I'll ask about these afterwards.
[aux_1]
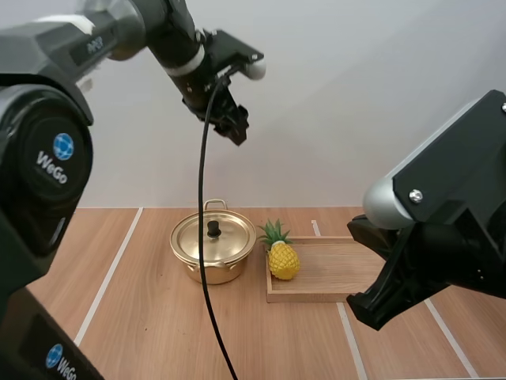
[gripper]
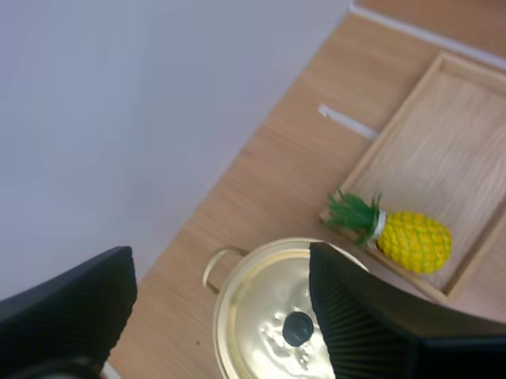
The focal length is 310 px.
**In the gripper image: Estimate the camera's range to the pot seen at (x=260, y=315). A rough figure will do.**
12 in.

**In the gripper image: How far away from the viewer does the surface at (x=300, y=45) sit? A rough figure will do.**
16 in.

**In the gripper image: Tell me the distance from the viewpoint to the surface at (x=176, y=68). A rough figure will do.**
10 in.

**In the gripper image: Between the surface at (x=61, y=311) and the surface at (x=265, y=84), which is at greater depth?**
The surface at (x=265, y=84).

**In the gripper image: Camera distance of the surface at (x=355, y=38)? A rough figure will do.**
17 in.

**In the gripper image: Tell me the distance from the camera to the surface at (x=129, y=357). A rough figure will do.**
15 in.

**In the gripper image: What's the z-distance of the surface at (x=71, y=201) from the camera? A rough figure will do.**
10 in.

